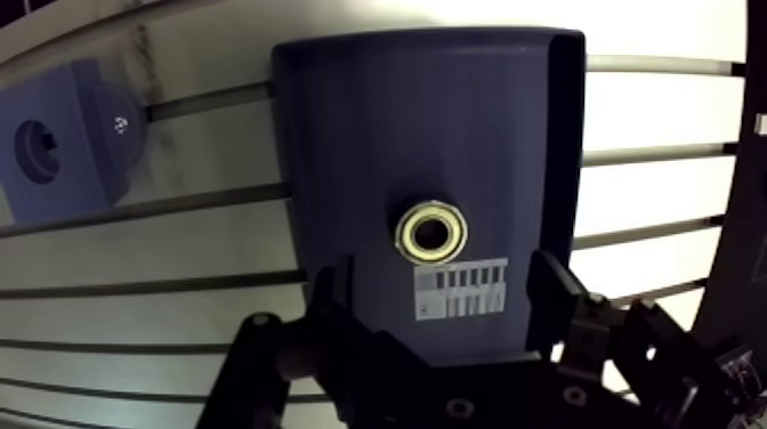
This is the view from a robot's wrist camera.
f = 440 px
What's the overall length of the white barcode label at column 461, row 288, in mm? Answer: 50 mm.
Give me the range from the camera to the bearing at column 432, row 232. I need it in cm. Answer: 21.0 cm.
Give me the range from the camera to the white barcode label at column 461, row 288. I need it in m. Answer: 0.229 m.
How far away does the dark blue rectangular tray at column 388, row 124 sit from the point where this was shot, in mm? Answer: 192 mm.
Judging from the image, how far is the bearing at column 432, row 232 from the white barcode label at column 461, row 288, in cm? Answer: 4.1 cm.
